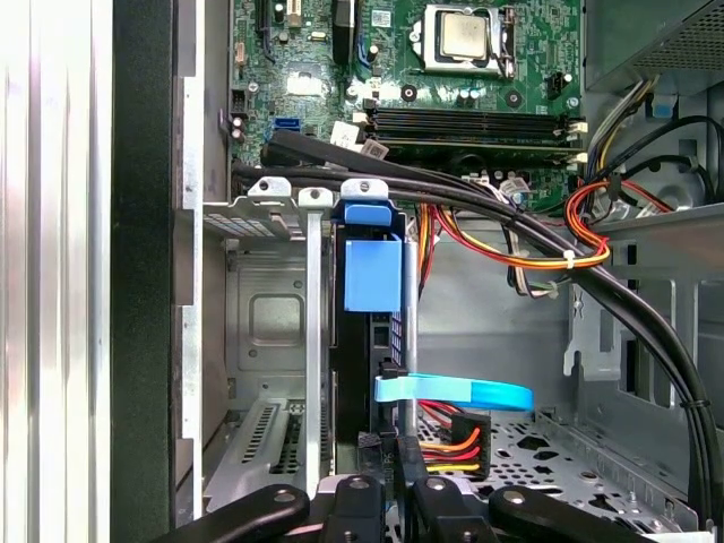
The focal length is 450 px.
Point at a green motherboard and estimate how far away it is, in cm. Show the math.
Pixel: (287, 78)
Edges: (231, 82), (579, 82)
Size in pixels = 579 - 231 = 348 px
Real size ~ 24.7 cm
Distance from the camera = focal length * real size / size in pixels = 450 * 24.7 / 348 = 31.9 cm
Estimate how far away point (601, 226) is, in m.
0.288
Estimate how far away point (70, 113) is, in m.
0.305
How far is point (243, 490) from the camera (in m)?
0.177
